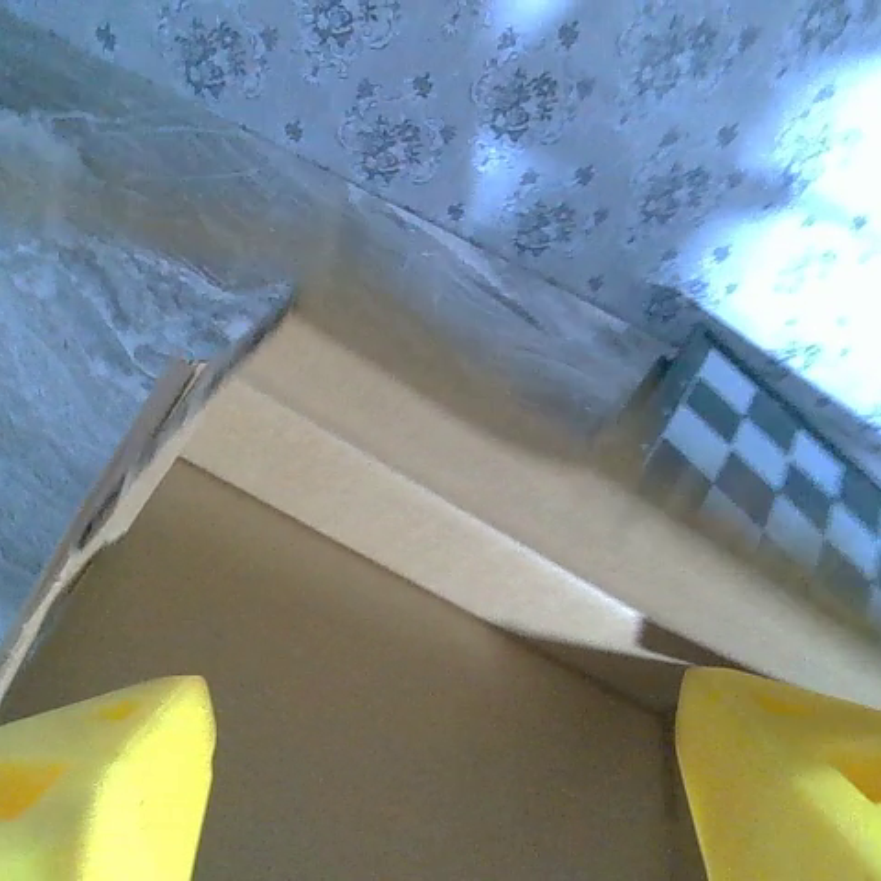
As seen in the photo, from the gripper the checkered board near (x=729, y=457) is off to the right.
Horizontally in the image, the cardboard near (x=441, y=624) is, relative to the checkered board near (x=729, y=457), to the left.
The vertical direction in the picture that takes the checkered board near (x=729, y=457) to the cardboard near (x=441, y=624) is down.
